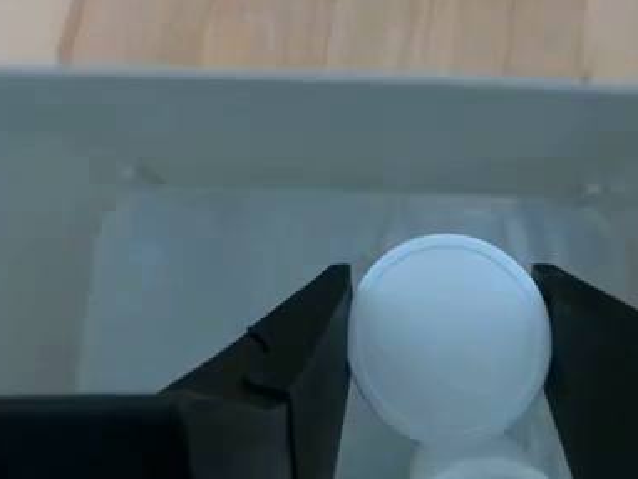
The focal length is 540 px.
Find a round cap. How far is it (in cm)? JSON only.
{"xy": [447, 310], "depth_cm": 9.7}
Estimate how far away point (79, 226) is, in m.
0.173
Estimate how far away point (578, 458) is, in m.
0.083
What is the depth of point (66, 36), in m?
0.203
